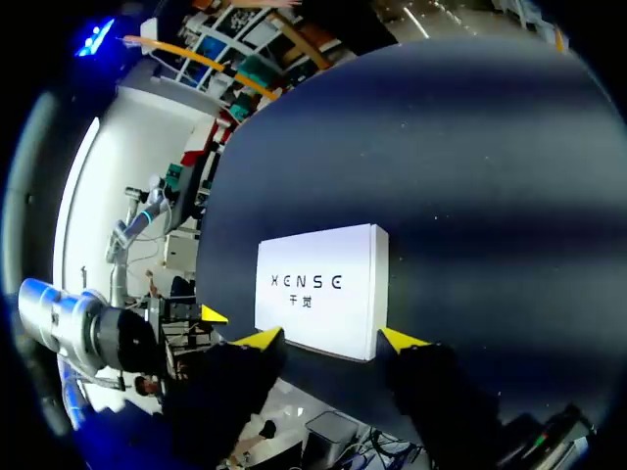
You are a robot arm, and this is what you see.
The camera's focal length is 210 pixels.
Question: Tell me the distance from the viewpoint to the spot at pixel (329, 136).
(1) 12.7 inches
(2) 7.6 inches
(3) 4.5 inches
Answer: 1

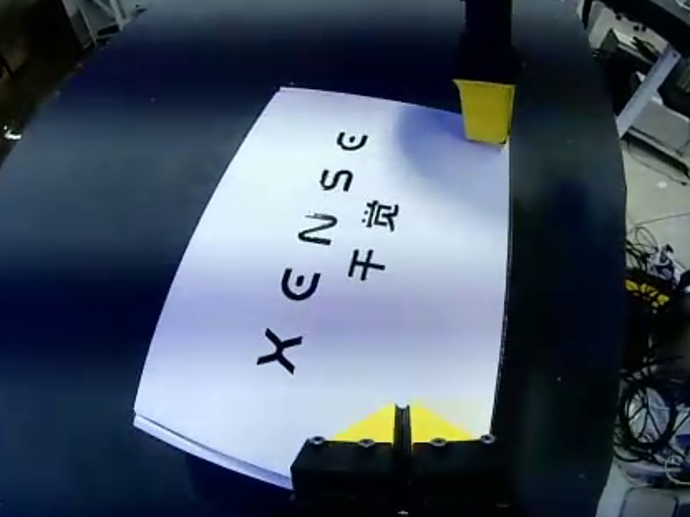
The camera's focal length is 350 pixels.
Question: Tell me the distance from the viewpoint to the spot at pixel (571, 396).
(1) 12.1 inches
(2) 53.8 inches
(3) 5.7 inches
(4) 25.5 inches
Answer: 3

